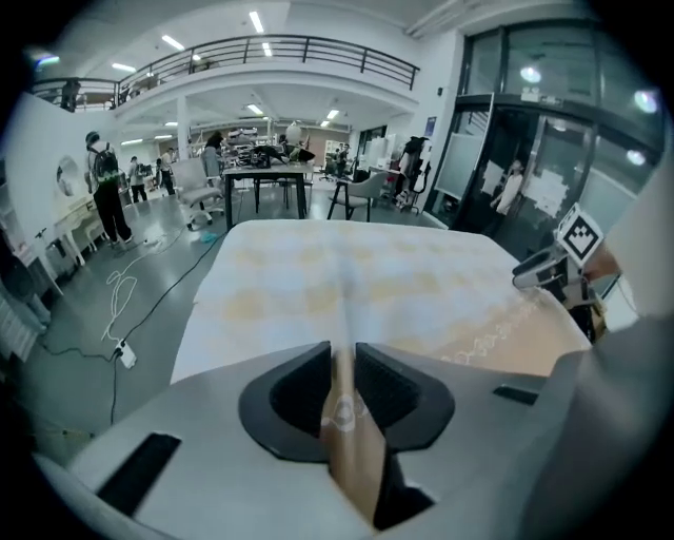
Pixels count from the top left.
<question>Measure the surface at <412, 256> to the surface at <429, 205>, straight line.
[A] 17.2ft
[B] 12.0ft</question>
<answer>B</answer>
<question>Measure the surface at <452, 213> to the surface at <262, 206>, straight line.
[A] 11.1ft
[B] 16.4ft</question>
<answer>A</answer>
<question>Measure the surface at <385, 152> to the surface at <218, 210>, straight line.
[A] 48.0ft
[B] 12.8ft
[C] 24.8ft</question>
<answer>B</answer>
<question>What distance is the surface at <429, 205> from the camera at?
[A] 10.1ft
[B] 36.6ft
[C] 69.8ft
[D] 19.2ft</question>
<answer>A</answer>
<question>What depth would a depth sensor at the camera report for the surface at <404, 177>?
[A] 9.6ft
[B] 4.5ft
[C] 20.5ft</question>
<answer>A</answer>
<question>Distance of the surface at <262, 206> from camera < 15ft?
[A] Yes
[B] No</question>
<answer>A</answer>
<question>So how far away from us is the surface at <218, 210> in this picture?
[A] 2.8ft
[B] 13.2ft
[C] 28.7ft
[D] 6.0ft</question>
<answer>D</answer>
